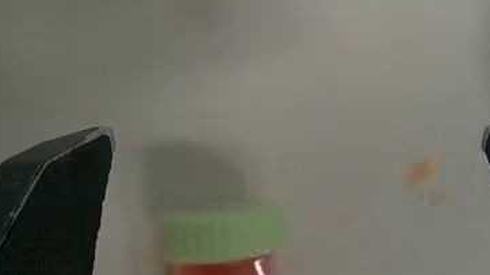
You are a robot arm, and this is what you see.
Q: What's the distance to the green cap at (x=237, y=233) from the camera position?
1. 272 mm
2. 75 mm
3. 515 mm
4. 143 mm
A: 4
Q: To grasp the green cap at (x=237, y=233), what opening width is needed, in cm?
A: 1.3 cm
